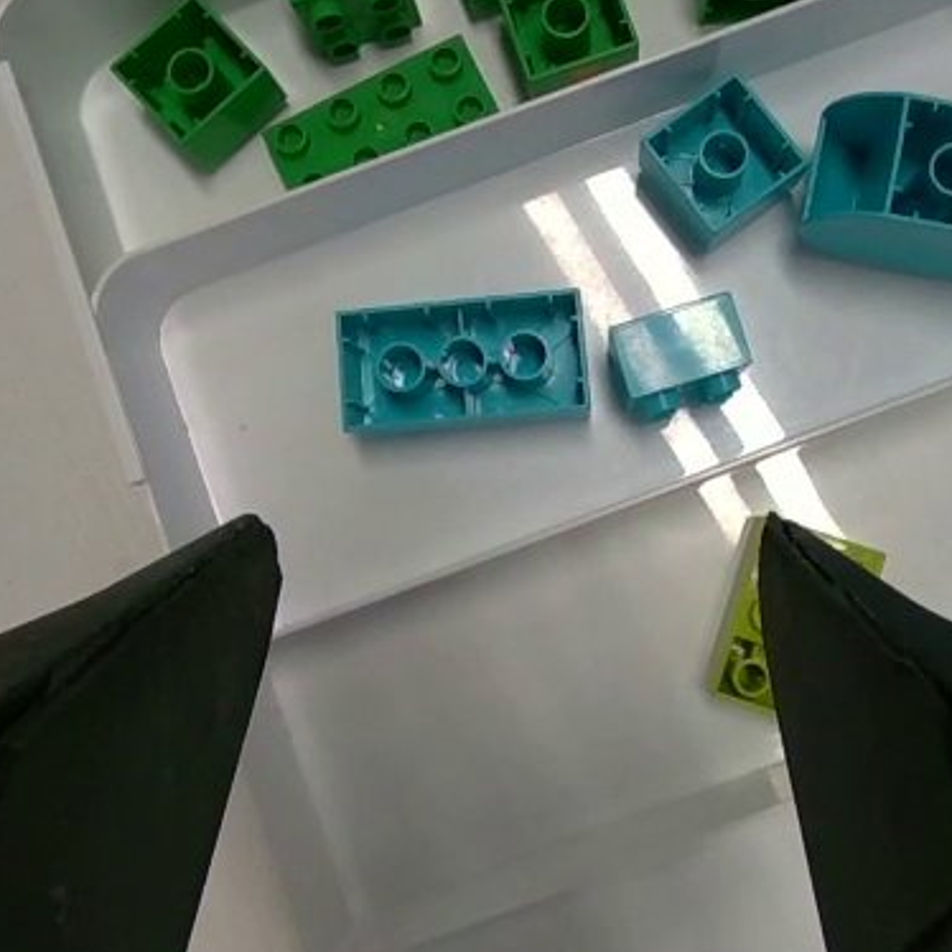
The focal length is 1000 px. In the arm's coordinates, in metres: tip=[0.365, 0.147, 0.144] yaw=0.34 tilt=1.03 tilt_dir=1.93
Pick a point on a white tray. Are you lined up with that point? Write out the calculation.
White tray: at (52, 21)
Going straight down, the gripper lands at: (547, 558)
Gap right in the image ≈ -0.134 m
Gap up in the image ≈ 0.142 m
Image right, in the arm's axes = (cos(yaw), sin(yaw)) = (cos(0.34), sin(0.34)) = (0.943, 0.333)
Image up, in the arm's axes = (-sin(yaw), cos(yaw)) = (-0.333, 0.943)
Move = gap right × image right + gap up × image up = -0.134 × (0.943, 0.333) + 0.142 × (-0.333, 0.943) = (-0.174, 0.089) m
Goal = tip + move = (0.365, 0.147) + (-0.174, 0.089) = (0.191, 0.236) m
Length of the move = √((-0.174)² + 0.089²) = 0.195 m
Lined up (within 0.02 m)? 0.195 ≥ 0.02, so no
